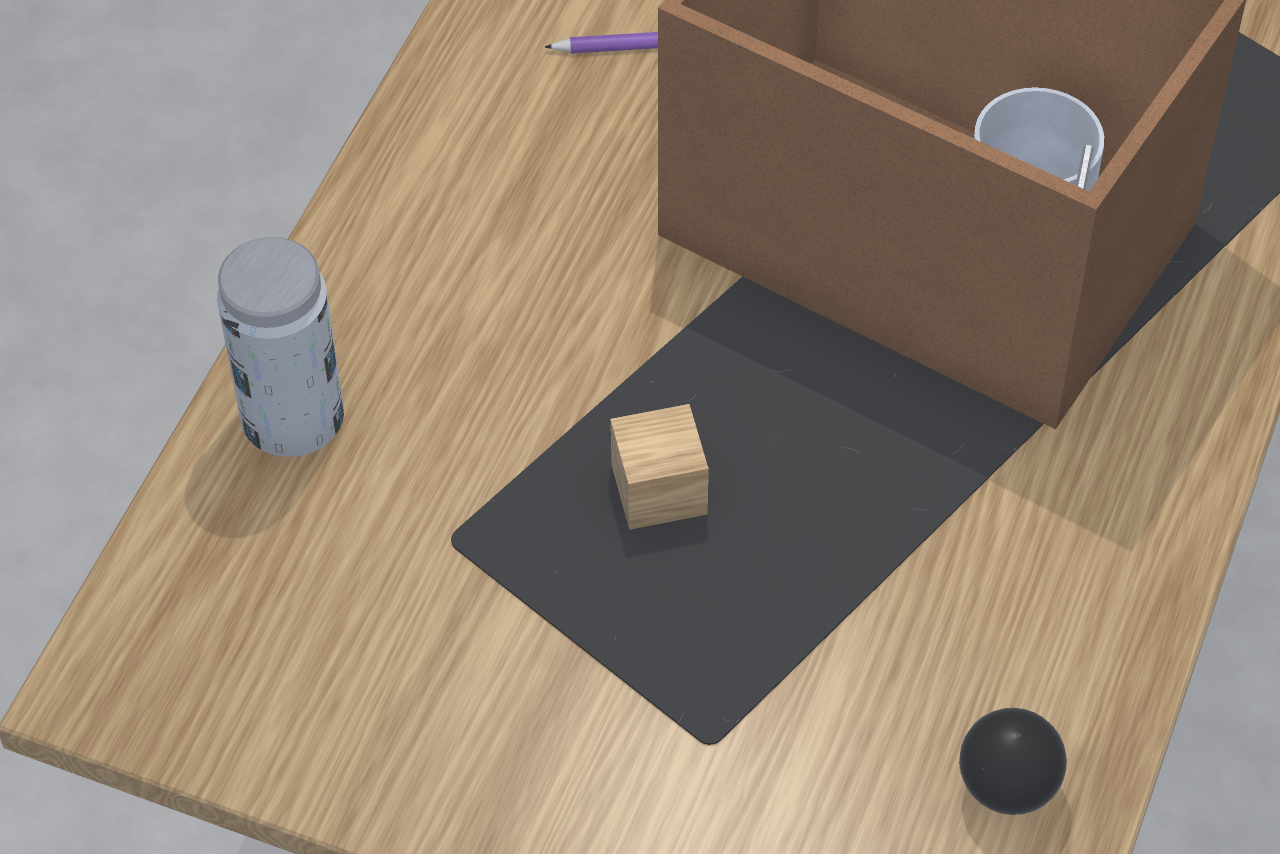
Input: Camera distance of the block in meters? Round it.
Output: 1.8
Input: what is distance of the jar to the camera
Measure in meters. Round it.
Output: 1.8
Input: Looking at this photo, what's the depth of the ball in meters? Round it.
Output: 1.7
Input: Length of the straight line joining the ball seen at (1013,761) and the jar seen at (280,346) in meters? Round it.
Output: 0.5
